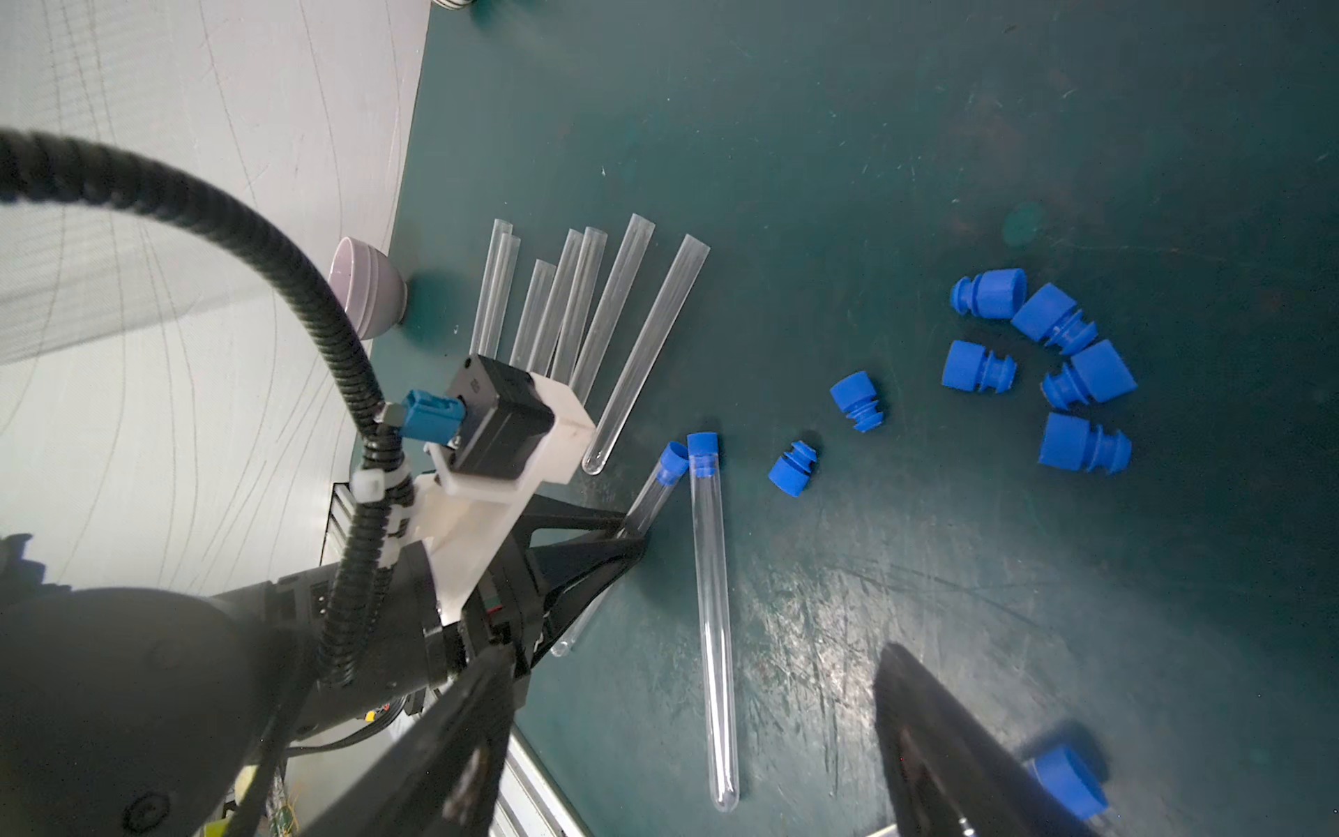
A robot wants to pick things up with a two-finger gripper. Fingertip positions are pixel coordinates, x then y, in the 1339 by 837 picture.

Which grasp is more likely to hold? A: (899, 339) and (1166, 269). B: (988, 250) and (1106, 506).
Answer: B

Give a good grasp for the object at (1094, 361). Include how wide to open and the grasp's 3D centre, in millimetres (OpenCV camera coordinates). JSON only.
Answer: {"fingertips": [[984, 250], [1155, 485]], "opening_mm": 89, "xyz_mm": [125, -16, 157]}

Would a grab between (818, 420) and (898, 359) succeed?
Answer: Yes

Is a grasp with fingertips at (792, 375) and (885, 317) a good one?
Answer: No

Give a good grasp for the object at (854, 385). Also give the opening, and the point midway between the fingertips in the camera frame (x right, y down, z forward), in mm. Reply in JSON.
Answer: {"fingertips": [[832, 432], [900, 370]], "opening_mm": 37, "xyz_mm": [76, -2, 198]}

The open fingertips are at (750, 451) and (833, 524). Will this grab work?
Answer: Yes

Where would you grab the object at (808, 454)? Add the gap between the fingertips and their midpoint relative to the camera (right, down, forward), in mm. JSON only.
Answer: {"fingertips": [[772, 442], [831, 495]], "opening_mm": 37, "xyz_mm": [53, 25, 214]}

